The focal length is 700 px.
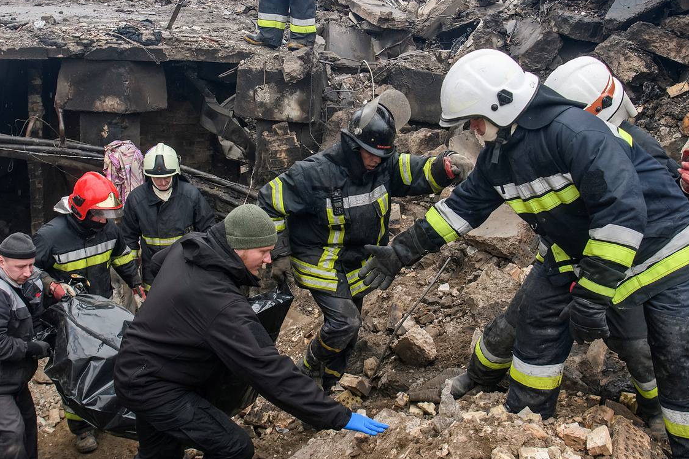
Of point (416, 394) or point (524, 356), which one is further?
point (416, 394)

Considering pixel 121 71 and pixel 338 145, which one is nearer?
pixel 338 145

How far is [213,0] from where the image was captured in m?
11.7

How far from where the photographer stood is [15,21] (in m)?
7.69

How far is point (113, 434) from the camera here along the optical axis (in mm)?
3858

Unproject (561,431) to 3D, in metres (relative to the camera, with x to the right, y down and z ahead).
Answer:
(0.92, 0.86, 3.02)

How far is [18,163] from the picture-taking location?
897 cm

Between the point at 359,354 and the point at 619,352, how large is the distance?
183cm

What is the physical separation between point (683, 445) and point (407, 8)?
27.6ft

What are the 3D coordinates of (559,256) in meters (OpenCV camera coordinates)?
(1.00, 0.12, 3.25)

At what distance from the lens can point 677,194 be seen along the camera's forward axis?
3085mm

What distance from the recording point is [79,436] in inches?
196

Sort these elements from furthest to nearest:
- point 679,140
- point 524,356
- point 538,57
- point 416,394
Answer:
point 538,57
point 679,140
point 416,394
point 524,356

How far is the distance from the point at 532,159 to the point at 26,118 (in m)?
7.06

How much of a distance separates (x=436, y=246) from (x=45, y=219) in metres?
5.19

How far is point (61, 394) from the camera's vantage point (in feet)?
13.1

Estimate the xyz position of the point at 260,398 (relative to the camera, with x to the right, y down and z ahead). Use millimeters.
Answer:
(-566, 1132, 4756)

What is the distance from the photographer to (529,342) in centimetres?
326

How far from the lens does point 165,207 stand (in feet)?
17.0

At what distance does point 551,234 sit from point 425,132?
10.6 feet

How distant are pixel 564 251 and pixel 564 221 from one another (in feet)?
0.58

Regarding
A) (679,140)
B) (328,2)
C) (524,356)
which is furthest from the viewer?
(328,2)

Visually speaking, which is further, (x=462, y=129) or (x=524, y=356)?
(x=462, y=129)
